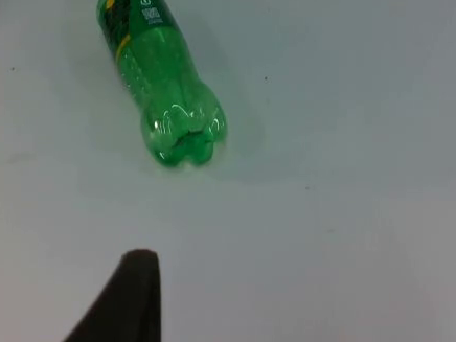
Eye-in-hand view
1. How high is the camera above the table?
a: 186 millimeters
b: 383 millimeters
b
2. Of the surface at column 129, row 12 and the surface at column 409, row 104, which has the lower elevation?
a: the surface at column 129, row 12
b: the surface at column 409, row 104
b
